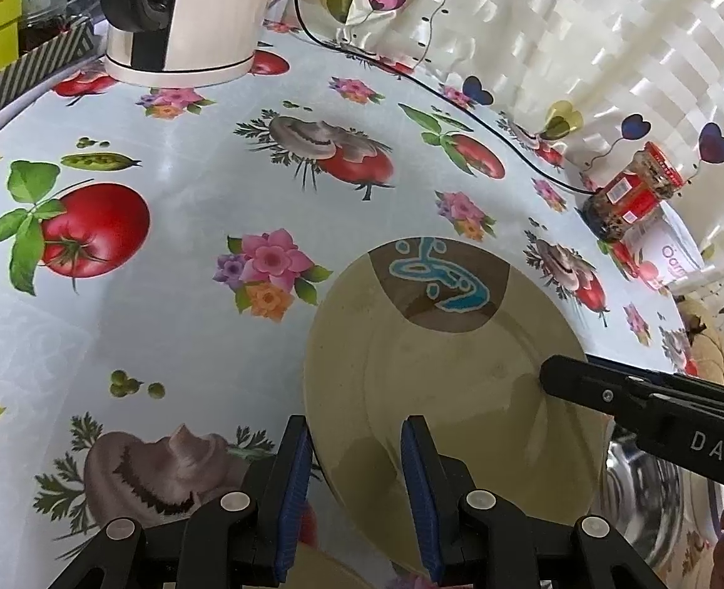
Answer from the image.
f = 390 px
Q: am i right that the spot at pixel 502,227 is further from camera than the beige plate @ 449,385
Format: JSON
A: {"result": true}
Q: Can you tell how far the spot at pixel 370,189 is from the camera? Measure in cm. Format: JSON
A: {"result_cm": 26.4}
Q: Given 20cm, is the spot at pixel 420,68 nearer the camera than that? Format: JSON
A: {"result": false}
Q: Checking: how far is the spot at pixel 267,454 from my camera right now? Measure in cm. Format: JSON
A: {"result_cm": 14.8}
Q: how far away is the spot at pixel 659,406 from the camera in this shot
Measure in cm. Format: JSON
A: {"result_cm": 8.8}
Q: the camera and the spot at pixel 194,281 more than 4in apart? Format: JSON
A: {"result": true}
